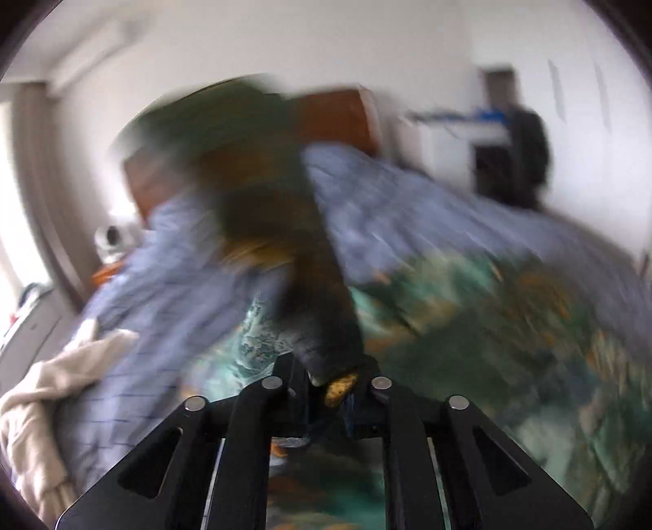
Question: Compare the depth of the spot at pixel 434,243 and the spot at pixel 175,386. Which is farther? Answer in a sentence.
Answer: I think the spot at pixel 434,243.

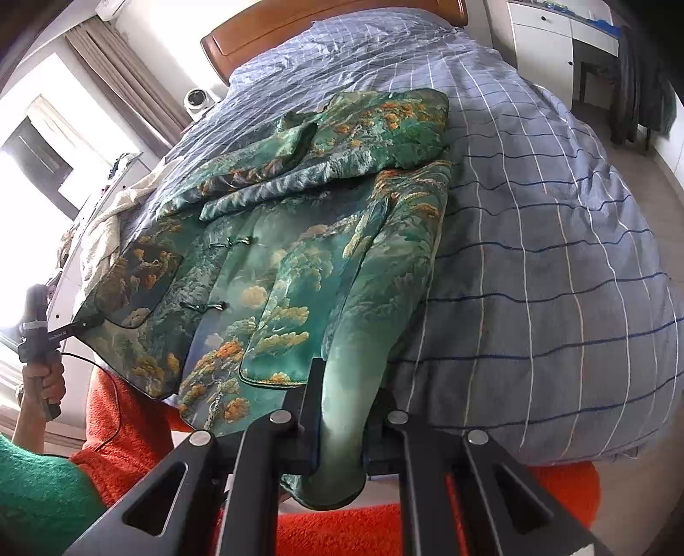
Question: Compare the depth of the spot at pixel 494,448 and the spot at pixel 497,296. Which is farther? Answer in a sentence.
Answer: I think the spot at pixel 497,296.

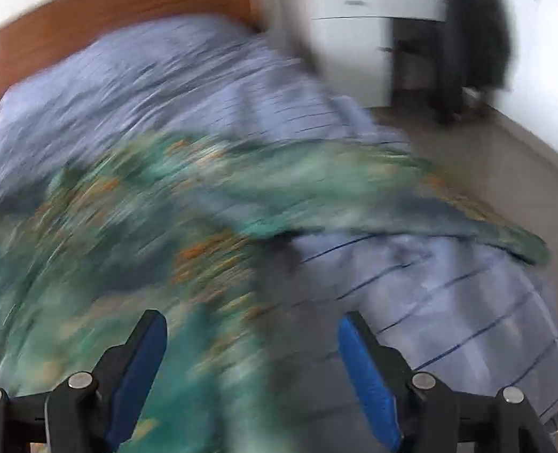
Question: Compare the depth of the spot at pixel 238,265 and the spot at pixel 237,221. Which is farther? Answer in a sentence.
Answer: I think the spot at pixel 237,221.

